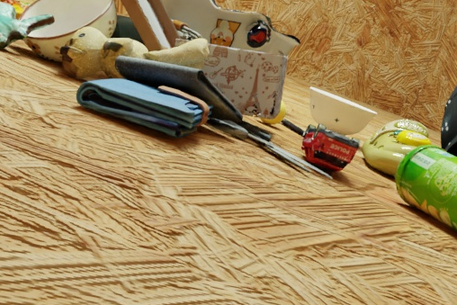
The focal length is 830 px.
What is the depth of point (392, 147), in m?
1.115
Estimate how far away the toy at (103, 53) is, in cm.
88.6
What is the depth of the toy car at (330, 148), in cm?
92.5
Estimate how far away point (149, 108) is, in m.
0.741
